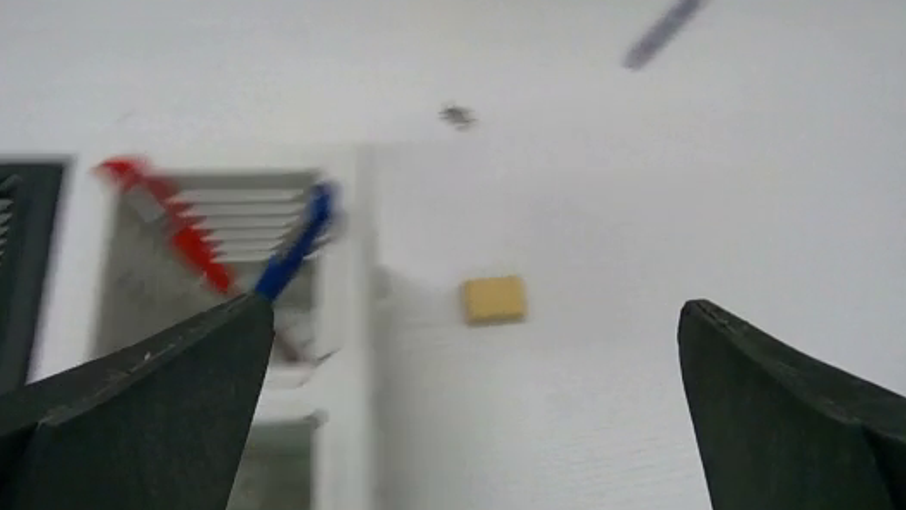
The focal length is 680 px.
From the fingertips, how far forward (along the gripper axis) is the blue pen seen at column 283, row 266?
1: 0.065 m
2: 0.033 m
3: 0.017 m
1
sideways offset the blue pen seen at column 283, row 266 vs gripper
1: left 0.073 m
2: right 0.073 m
1
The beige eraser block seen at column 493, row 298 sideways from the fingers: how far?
right 0.003 m
